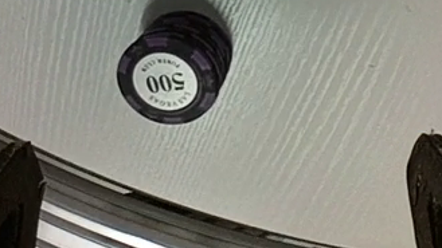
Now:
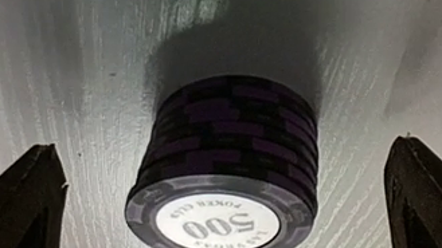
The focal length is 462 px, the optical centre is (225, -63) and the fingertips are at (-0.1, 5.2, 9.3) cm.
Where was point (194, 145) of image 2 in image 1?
[163, 29]
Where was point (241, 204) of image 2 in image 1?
[179, 64]
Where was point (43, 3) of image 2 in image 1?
out of view
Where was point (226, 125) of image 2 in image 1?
[181, 25]
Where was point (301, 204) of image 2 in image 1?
[210, 70]
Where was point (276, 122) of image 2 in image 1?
[206, 32]
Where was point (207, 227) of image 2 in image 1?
[159, 82]
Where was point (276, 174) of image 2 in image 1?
[199, 49]
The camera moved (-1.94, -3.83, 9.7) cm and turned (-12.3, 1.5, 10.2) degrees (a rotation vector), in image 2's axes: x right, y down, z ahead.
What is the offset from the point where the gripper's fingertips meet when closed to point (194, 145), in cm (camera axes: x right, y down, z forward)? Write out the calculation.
Match in image 1: (163, 29)
Lens distortion: noticeable, but triangulation still works here
Without the rotation = (163, 29) rotated by (12.3, -1.5, -10.2) degrees = (160, -60)
Shift in y = -60 - 145 = -205 px
Pixels from centre = -60 - (-63) = 3 px
Depth = (focal length * move down - pixels from centre * move ahead) / shift = (462 * (-3.83) - 3 * 9.7) / (-205) = (-1769.46 - 29.1) / (-205) = -1798.56 / (-205) = 8.8 cm
Right of the camera ≈ -0.6 cm
Down from the camera ≈ 4.2 cm
From the fingertips = (right, down, depth) - fingertips = (-0.6, 4.2, 8.8) - (-0.1, 5.2, 9.3) = (-0.5, -1.0, -0.5) cm
Would the fingertips close on that exact spot? maybe
